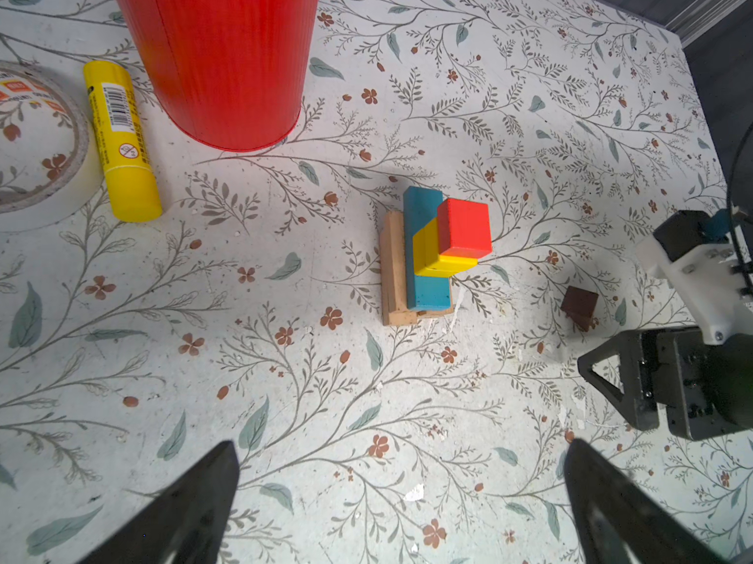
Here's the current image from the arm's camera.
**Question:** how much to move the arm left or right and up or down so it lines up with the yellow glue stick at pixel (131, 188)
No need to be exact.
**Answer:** left 6 in, then up 2 in

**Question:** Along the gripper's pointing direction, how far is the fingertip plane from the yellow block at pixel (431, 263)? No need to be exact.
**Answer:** 5 in

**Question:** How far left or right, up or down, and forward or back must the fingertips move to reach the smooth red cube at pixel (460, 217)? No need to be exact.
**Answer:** right 2 in, then up 1 in, then forward 5 in

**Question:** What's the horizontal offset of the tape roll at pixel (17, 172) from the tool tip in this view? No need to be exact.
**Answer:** left 9 in

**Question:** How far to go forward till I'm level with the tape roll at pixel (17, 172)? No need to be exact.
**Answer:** 6 in

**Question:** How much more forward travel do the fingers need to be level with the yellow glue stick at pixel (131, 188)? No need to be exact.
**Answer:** 6 in

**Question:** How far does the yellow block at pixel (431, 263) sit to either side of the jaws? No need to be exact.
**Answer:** right 1 in

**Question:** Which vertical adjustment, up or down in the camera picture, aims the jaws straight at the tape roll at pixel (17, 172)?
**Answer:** up

